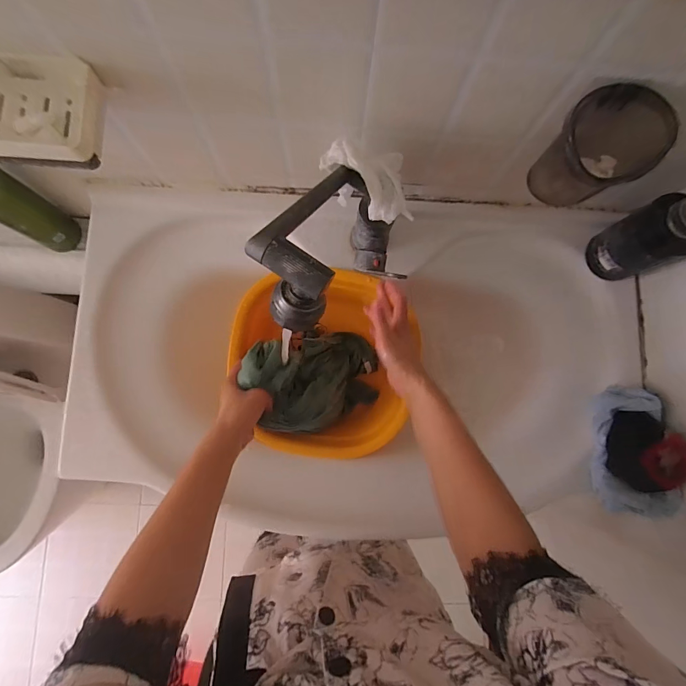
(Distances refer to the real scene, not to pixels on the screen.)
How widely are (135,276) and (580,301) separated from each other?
674 millimetres

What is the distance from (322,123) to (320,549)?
0.531 m

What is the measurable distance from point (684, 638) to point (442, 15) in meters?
0.856

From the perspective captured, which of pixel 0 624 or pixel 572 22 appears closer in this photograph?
pixel 572 22

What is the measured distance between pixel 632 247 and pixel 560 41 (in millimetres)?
303

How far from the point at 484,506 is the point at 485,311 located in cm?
37.1

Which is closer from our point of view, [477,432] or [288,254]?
[288,254]

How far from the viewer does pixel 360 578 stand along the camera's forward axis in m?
0.450

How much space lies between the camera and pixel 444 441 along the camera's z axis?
1.341ft

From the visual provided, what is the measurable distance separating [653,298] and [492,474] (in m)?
0.397

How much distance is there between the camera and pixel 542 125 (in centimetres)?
39.4

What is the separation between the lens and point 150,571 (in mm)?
326

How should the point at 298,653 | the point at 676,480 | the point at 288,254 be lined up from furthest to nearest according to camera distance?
the point at 676,480, the point at 298,653, the point at 288,254

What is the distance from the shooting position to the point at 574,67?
325 millimetres

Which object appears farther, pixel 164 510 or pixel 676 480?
pixel 676 480

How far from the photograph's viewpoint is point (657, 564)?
568 mm

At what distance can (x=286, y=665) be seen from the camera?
0.310 m

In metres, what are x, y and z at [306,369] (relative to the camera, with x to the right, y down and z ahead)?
(-0.055, 0.040, 0.564)

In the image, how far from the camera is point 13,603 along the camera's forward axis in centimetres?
131.1

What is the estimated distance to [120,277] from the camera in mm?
544

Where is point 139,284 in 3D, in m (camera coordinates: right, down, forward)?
(-0.305, -0.087, 0.556)

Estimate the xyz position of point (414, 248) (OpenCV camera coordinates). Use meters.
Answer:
(0.115, -0.153, 0.597)

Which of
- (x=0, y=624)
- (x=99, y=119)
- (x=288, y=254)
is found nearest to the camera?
(x=288, y=254)
